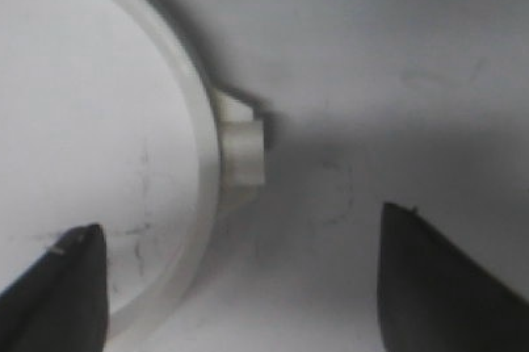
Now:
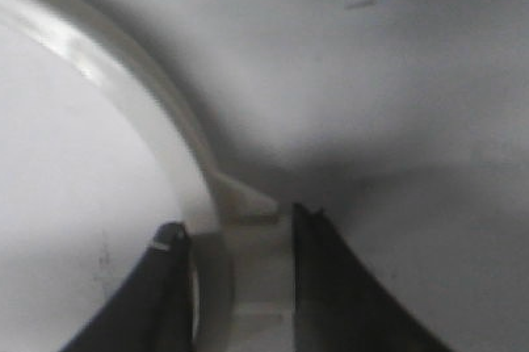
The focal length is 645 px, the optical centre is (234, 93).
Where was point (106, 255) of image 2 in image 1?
[146, 155]
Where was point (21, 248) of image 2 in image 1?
[83, 149]
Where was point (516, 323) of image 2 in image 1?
[438, 202]
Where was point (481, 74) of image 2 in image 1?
[406, 21]
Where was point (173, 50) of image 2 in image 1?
[195, 5]
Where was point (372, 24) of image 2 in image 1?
out of view
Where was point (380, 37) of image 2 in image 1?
out of view
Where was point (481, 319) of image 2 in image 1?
[413, 200]
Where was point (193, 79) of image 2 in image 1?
[208, 25]
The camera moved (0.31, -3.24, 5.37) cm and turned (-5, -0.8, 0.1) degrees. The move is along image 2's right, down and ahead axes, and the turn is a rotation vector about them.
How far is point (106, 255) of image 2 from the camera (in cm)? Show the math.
Match in image 1: (146, 155)
Lens distortion: small
With the camera's turn undone = (146, 155) rotated by (5, 0.8, -0.1) degrees = (156, 99)
Disparity in y = 99 - 255 = -156 px
Pixels from centre = 99 - 93 = 6 px
Depth = (focal length · move down - pixels from centre · move ahead) / disparity = (645 · (-3.24) - 6 · 5.37) / (-156) = (-2089.8 - 32.22) / (-156) = -2122.02 / (-156) = 13.6 cm
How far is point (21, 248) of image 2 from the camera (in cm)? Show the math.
Match in image 1: (83, 149)
Lens distortion: small
With the camera's turn undone = (83, 149) rotated by (5, 0.8, -0.1) degrees = (93, 93)
Disparity in y = 93 - 248 = -155 px
Pixels from centre = 93 - 93 = 0 px
Depth = (focal length · move down - pixels from centre · move ahead) / disparity = (645 · (-3.24) - 0 · 5.37) / (-155) = (-2089.8 - 0) / (-155) = -2089.8 / (-155) = 13.5 cm
